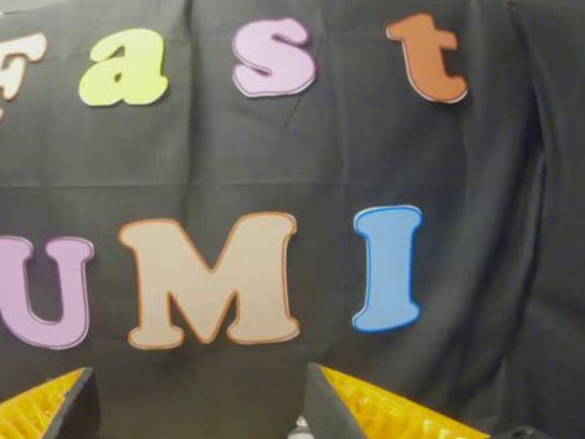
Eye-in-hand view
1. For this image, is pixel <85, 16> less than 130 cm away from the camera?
Yes.
